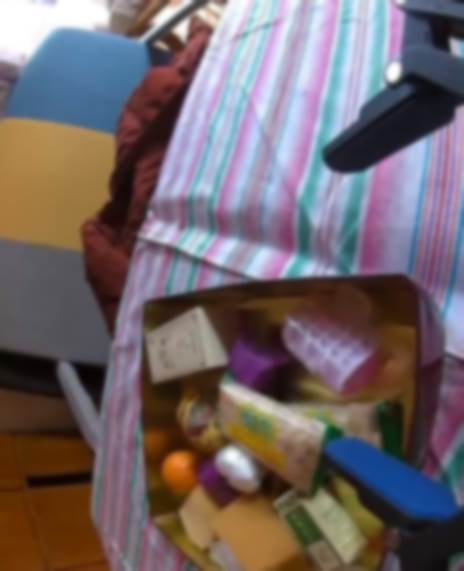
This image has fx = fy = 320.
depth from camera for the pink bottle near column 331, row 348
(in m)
In this image, the depth of the pink bottle near column 331, row 348 is roughly 0.180 m.
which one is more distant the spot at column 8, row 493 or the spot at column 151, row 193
Of the spot at column 8, row 493 and the spot at column 151, row 193, the camera is farther from the spot at column 8, row 493.
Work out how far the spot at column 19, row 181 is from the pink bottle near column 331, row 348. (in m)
The distance from the spot at column 19, row 181 to the pink bottle near column 331, row 348 is 0.983 m.
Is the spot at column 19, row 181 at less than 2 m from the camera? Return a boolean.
True
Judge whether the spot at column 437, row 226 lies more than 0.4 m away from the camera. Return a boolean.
False
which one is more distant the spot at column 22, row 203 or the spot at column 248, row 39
When the spot at column 22, row 203 and the spot at column 248, row 39 are compared by camera distance, the farther is the spot at column 22, row 203.
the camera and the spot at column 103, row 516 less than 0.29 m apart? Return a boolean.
False
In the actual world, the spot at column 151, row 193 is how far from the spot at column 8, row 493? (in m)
Going straight from the spot at column 151, row 193 to the spot at column 8, row 493 covers 1.131 m.
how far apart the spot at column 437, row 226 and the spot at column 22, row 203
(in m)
The spot at column 22, row 203 lies at a distance from the spot at column 437, row 226 of about 1.004 m.
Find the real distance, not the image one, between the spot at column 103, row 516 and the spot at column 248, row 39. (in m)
Measured point to point, the spot at column 103, row 516 and the spot at column 248, row 39 are 0.971 m apart.
